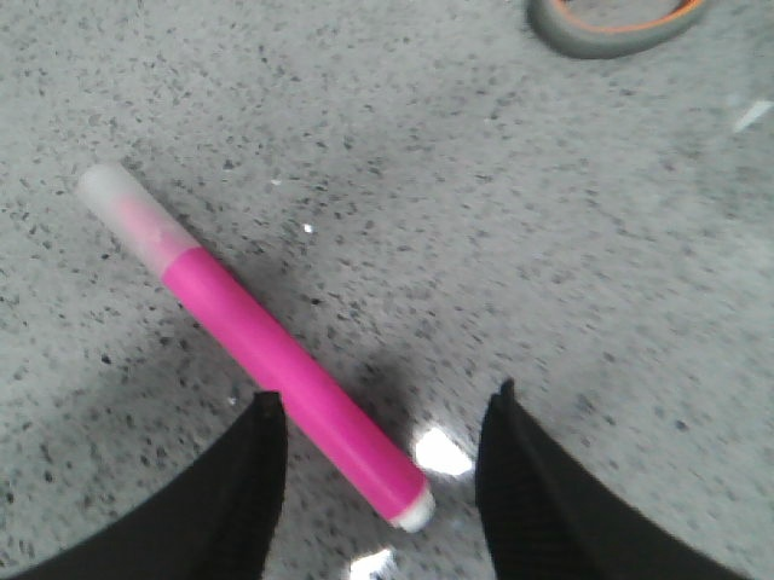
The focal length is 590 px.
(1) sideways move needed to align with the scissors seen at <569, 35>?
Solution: 62 mm to the right
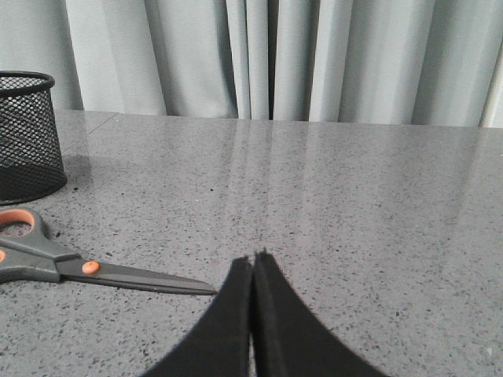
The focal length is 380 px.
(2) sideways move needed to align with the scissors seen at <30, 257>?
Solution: 142 mm to the left
